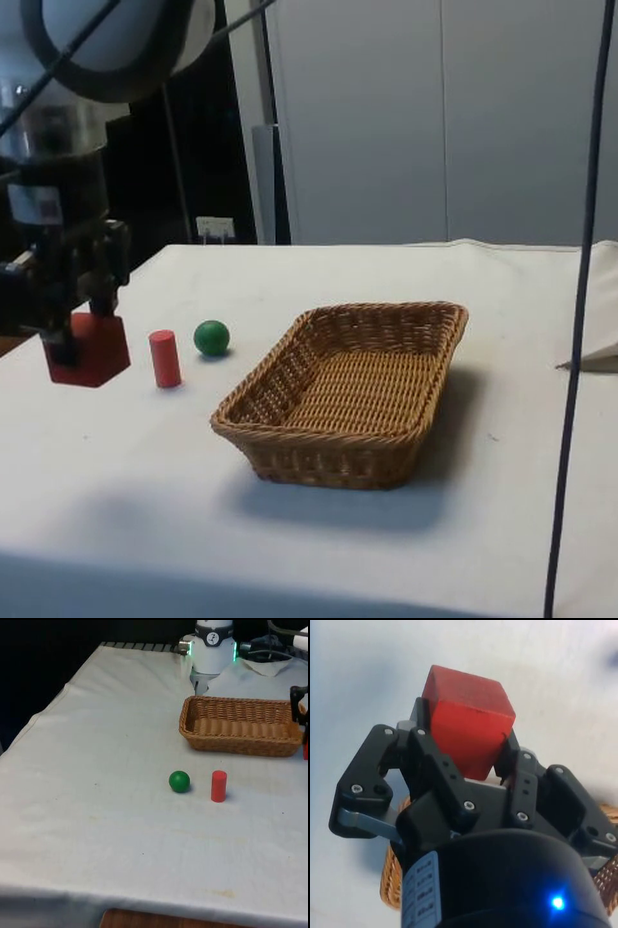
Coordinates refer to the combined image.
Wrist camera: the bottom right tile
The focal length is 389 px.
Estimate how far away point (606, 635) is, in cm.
34.1
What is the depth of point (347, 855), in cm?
50.5
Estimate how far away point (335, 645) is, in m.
0.34
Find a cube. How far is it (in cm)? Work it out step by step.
Pixel: (467, 726)
Endpoints: (429, 715), (508, 737)
Size in the image = √((508 - 429)² + (737 - 715)²) = 82 px
Actual size ≈ 4.4 cm
Depth = focal length × actual size / size in the image = 389 × 4.4 / 82 = 20.9 cm
